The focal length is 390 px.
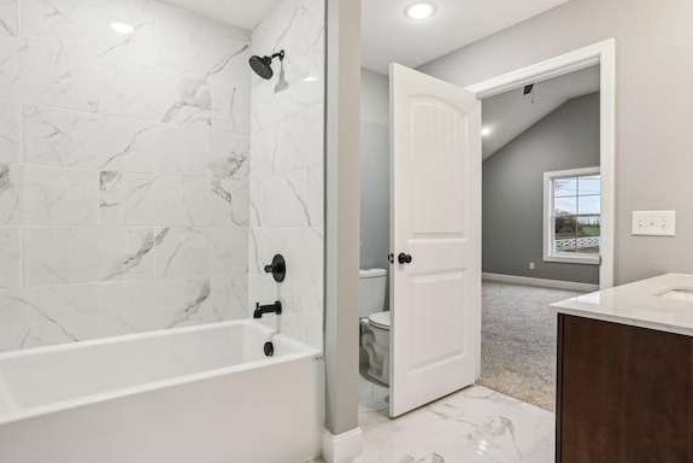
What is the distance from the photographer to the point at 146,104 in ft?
6.76

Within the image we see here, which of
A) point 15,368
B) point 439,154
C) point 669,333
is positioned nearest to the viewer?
point 669,333

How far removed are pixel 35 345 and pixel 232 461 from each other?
1114mm

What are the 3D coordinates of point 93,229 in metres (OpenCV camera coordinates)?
(-1.27, -0.01, 1.92)

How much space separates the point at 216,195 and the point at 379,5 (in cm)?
149

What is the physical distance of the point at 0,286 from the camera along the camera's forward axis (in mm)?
1699

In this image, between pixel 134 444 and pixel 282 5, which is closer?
pixel 134 444

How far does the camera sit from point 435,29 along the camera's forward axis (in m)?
2.55

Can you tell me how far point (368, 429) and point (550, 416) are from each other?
101 cm

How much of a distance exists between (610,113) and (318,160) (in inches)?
60.5

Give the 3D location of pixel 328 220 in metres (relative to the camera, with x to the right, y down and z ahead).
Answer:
(-0.09, -0.05, 1.80)

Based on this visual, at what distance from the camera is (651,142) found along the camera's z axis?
1.92 meters

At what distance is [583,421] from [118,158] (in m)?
2.24

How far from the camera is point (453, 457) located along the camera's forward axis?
176 centimetres

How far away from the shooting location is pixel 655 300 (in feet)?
3.94

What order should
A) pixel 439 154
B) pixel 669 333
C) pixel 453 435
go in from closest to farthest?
pixel 669 333 < pixel 453 435 < pixel 439 154

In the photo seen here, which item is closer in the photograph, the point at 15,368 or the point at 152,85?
the point at 15,368

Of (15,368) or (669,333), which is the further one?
(15,368)

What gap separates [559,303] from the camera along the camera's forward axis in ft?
3.70

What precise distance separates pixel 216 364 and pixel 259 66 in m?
1.65

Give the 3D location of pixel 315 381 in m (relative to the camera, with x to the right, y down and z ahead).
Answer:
(-0.14, 0.68, 1.75)

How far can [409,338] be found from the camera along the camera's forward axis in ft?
7.21

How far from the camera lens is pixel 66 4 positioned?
1.84 m
